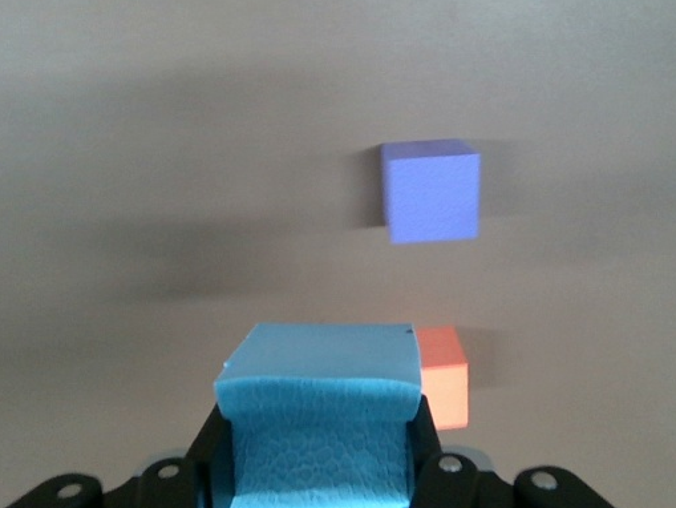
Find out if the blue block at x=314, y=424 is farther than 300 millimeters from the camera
no

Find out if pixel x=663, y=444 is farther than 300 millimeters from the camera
yes

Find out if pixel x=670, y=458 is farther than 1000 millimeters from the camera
no

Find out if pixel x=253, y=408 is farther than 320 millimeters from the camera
no

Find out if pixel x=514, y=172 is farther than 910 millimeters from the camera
no

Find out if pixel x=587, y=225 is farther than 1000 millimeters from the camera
no

